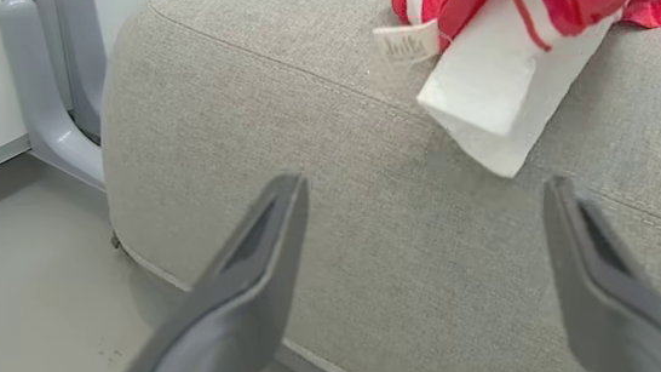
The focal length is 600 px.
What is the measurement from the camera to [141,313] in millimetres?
620

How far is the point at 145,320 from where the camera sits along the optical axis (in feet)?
2.014

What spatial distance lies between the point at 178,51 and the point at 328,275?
0.182 metres

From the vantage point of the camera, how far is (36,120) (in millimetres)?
694

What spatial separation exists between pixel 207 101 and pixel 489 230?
20.2cm

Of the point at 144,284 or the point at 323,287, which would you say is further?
the point at 144,284

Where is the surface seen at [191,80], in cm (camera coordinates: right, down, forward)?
(-9.0, -7.1, 40.7)

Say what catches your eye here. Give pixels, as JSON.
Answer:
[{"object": "small white label", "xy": [402, 41]}]

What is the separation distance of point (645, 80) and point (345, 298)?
0.238 m

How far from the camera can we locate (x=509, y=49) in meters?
0.257

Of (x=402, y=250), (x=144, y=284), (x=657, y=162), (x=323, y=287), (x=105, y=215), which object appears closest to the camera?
(x=657, y=162)

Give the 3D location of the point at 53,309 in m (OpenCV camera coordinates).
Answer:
(-0.266, 0.119, 0.617)

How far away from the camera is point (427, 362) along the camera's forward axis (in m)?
0.383

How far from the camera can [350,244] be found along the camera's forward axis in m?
0.371

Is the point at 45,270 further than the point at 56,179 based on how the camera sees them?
No

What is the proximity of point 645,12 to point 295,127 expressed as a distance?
0.264 m

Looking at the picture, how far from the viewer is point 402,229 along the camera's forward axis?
0.347m

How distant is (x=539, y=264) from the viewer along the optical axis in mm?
314
